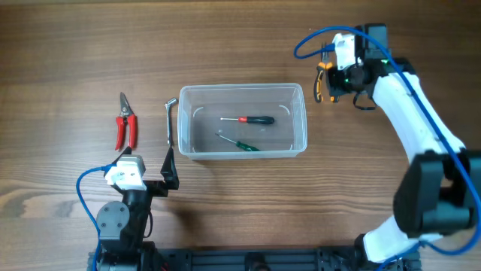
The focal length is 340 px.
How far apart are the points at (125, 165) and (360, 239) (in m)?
0.524
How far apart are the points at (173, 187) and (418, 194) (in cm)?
47.0
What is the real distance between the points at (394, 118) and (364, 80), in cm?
9.4
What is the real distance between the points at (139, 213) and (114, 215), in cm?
8.3
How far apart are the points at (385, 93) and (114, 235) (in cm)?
50.6
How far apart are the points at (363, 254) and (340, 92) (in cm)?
34.8
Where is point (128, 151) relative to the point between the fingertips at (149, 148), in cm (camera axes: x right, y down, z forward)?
-4.8, 0.7, 0.5
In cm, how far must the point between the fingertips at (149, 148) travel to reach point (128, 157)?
5.3
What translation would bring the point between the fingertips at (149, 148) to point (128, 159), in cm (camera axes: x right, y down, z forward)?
-4.8, 2.4, 0.6
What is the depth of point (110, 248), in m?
0.608
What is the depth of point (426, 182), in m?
0.440
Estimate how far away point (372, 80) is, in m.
0.604
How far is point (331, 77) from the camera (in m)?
0.766
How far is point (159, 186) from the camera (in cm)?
68.2
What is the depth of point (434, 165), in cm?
43.6
